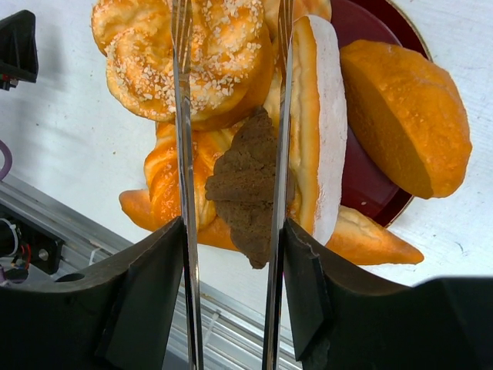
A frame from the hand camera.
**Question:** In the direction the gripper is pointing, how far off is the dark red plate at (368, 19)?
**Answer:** Approx. 236 millimeters.

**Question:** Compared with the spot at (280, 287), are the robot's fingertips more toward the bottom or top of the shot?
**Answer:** The robot's fingertips are closer to the top edge than the spot at (280, 287).

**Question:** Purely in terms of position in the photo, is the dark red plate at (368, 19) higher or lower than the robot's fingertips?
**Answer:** In the photo, the dark red plate at (368, 19) appears higher than the robot's fingertips.

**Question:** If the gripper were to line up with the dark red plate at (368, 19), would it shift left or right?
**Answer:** Pretty sure it's right.

